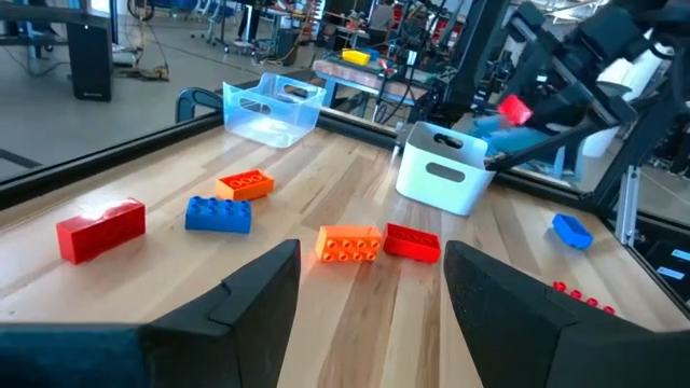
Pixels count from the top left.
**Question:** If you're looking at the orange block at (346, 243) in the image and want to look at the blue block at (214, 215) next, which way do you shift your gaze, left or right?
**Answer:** left

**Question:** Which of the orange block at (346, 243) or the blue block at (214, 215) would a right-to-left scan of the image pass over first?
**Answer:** the orange block

